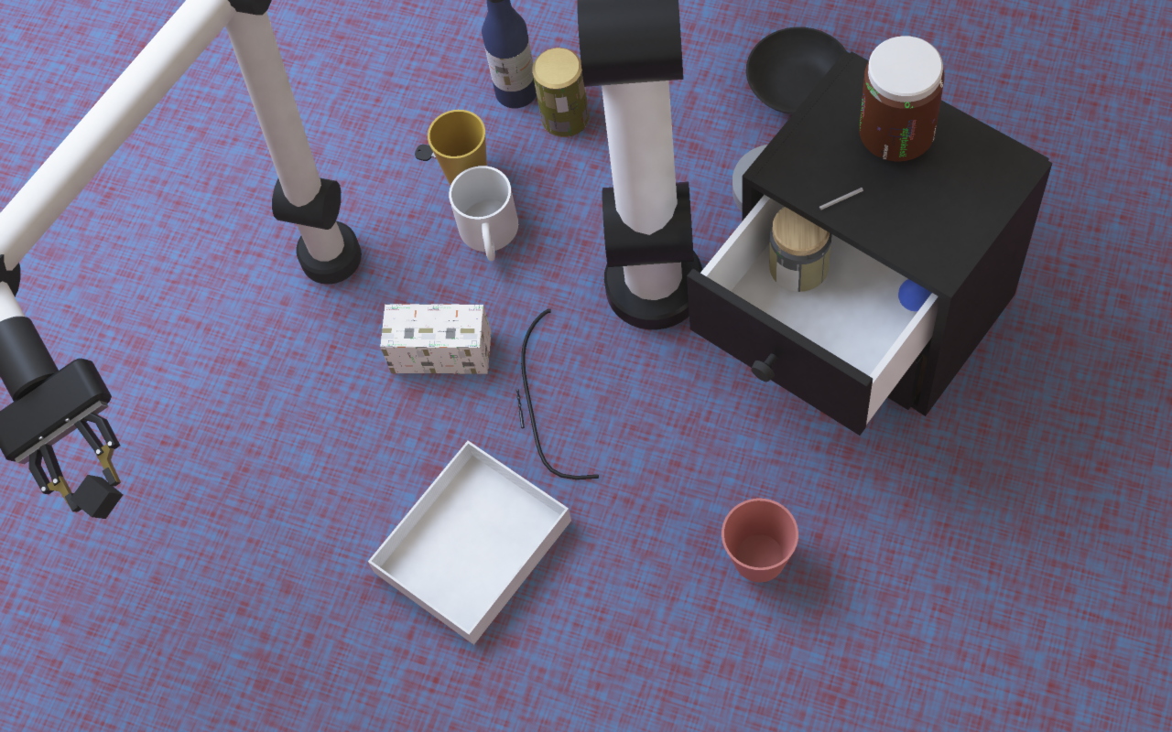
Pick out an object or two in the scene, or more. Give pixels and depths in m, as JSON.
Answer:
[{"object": "key", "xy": [424, 153], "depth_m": 2.398}, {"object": "mug", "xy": [483, 209], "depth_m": 2.349}]

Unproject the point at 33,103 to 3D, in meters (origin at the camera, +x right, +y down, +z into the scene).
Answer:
(-0.788, -0.374, 2.495)

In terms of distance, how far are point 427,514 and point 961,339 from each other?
684 mm

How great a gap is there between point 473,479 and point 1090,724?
78.4cm

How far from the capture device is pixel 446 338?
7.170ft

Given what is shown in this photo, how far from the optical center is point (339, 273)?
2.299 metres

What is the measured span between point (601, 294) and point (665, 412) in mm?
190

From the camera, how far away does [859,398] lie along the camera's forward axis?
190.8 centimetres

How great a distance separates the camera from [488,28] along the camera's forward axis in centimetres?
228.8

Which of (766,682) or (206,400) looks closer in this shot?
(766,682)

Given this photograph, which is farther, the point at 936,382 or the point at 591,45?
the point at 936,382

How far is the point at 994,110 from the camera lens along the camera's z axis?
2356mm

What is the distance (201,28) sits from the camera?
1.848m

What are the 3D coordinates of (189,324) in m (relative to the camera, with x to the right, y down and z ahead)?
(-0.524, -0.055, 2.313)

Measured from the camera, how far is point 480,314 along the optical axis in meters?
2.197

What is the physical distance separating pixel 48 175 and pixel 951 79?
121.0 cm

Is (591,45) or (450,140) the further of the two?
(450,140)

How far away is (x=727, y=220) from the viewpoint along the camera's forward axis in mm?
2315
